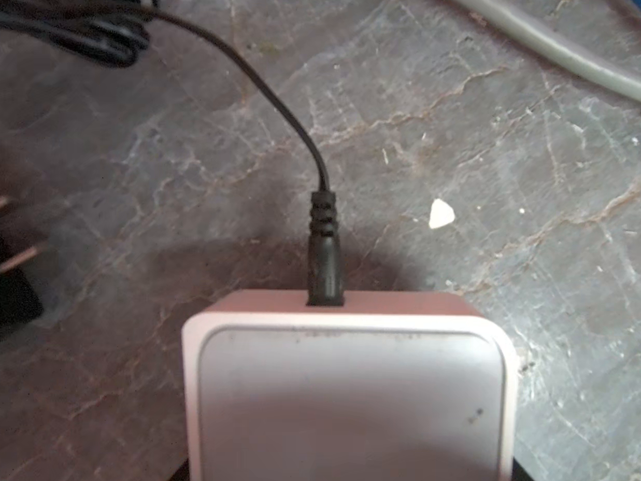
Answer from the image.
The surface at (467,183) or the barrel plug at pixel (324,256): which one is nearer the camera? barrel plug at pixel (324,256)
Camera-to-surface at (28,303) range (centimetres)? Leave out the unit. 9.8
Find the depth of the surface at (603,445). Measure in centimetres. Leave out the unit. 11.1
I'd like the distance from the camera to the surface at (150,125). Measure in centimetres. Leave out the unit. 10.5
How far away does the surface at (589,100) sit from the point where this was shot (centimetres)? Leave out the unit. 11.3
Give the depth of the surface at (212,141) relative to the camera. Measure in centimetres. Leave out the unit. 10.6
